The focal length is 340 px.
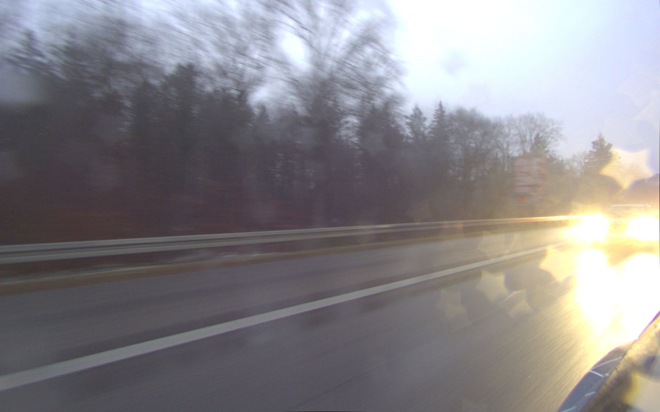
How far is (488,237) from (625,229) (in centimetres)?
495

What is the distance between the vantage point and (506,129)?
146ft

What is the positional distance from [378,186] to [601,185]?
57.4 m

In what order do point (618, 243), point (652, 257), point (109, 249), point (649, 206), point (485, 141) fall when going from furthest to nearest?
point (485, 141) > point (649, 206) > point (618, 243) > point (652, 257) > point (109, 249)

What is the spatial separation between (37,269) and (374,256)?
9.82 m

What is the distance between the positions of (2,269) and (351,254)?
9.61m

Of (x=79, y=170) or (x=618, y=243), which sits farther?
(x=79, y=170)

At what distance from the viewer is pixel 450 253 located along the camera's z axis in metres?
10.7

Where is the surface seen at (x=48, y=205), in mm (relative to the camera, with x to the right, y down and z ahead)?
(-8280, 99, 10202)

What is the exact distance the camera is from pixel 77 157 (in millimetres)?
25728

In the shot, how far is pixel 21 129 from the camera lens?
33.1 meters

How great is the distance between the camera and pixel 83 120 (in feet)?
85.0

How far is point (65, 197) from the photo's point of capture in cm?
1047

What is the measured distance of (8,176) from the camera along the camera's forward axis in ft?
30.2

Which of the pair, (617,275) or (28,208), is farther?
(28,208)

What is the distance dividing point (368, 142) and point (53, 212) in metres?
34.8

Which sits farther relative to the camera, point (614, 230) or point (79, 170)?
point (79, 170)

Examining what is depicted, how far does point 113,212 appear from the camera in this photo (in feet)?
37.2

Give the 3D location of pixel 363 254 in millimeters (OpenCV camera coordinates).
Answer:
(1115, 1505, 10060)

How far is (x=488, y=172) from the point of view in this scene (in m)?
45.9

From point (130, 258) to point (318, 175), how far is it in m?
19.7

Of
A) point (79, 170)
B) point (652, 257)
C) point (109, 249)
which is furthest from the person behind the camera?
point (79, 170)

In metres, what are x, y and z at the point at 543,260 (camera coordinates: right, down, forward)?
(5.99, 1.56, 9.40)
